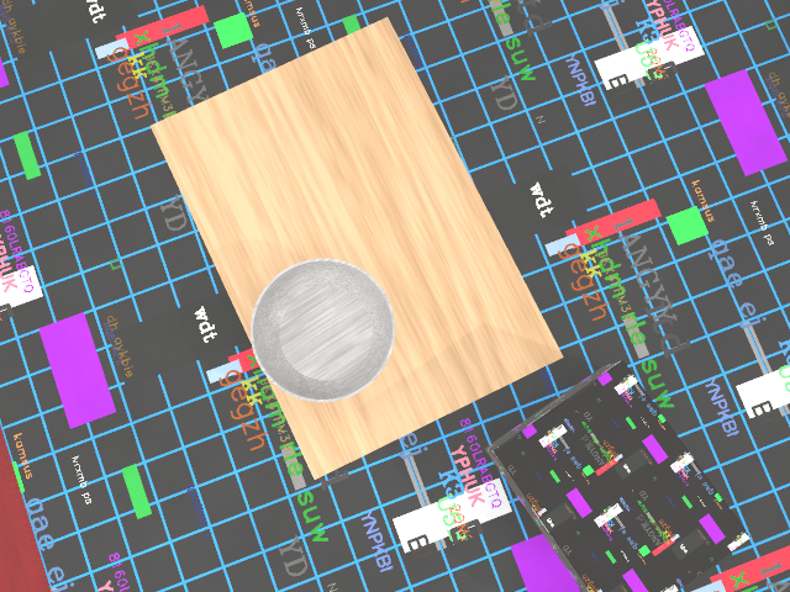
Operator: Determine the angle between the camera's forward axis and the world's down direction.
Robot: 9°.
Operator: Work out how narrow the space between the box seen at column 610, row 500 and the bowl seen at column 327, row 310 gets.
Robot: 9.2 cm.
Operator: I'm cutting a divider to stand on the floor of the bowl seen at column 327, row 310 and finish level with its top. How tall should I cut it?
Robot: 2.8 cm.
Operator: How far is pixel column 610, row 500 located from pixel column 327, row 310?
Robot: 24.0 cm.
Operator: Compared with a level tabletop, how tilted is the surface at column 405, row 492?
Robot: 0°.
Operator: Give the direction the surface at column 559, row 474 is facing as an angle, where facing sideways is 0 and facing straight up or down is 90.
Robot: 90°.
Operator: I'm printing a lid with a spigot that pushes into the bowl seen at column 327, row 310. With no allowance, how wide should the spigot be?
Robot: 9.9 cm.
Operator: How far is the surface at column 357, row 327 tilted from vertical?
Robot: 90°.
